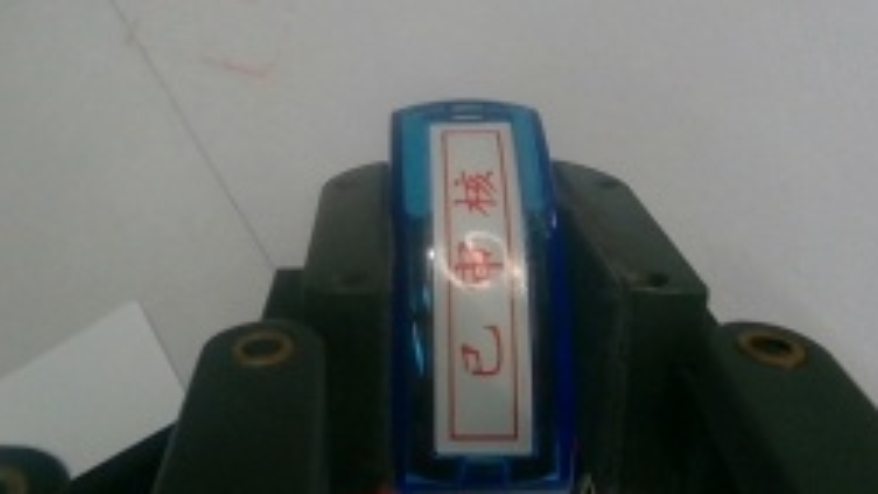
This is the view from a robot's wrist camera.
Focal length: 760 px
- Measure the red-lettered label at column 480, row 296 for me, longest side.
- 1.4 inches.
